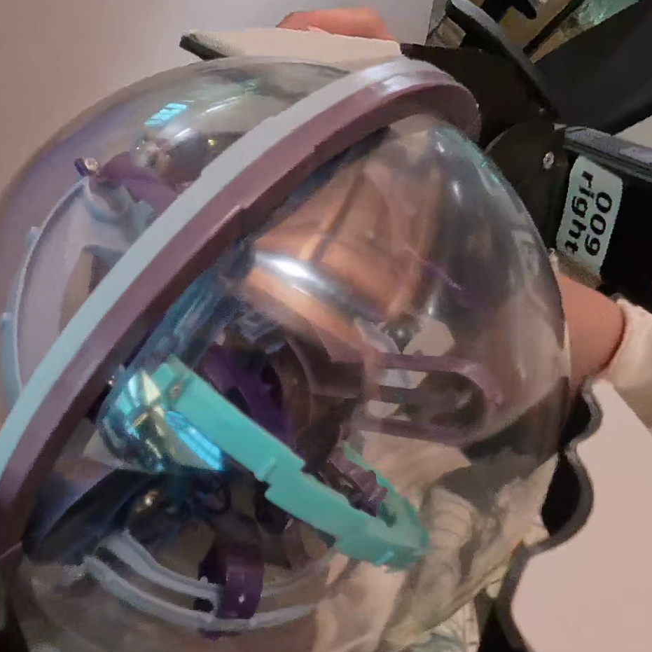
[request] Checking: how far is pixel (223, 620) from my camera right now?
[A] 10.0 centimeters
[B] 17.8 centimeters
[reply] [A]
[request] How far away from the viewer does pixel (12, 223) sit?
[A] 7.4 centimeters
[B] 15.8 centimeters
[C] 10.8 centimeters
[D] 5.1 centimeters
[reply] [C]
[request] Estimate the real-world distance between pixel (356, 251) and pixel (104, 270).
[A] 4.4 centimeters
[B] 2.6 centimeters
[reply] [A]
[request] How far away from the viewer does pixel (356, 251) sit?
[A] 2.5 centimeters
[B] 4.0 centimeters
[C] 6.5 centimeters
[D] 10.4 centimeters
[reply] [D]
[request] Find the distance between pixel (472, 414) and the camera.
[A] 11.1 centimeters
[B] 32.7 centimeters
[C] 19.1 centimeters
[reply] [A]
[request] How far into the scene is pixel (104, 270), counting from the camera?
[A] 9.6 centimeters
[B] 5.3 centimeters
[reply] [A]
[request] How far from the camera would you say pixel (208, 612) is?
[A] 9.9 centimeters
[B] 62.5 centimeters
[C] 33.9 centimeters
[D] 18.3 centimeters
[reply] [A]
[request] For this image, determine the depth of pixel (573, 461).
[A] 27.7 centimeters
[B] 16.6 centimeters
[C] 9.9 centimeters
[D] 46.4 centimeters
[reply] [C]
